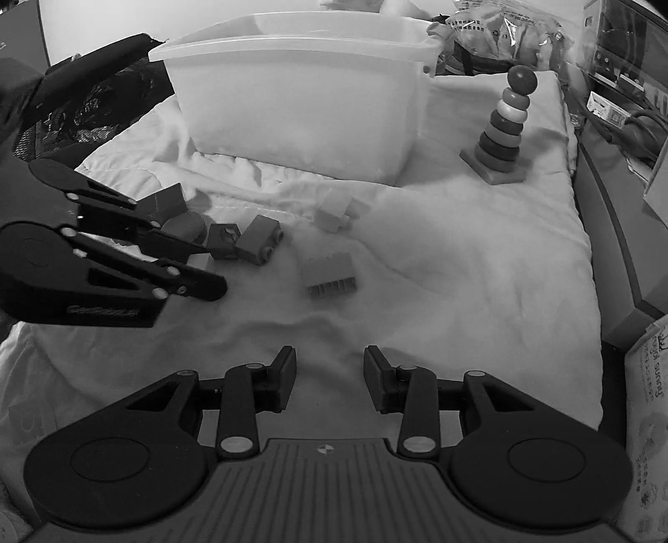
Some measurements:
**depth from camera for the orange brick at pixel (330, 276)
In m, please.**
Approximately 0.183 m.

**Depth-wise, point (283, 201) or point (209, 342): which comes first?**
Point (209, 342).

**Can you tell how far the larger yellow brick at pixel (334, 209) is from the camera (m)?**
Approximately 0.217 m.

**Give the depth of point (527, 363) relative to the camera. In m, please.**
Approximately 0.158 m.

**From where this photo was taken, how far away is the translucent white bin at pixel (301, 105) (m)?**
Approximately 0.216 m.

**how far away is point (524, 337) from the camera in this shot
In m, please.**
Approximately 0.169 m.

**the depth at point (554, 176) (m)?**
Approximately 0.270 m.

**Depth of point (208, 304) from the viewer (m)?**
Approximately 0.182 m.

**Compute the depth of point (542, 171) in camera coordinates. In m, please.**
Approximately 0.280 m.

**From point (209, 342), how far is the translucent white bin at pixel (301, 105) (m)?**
Approximately 0.186 m.

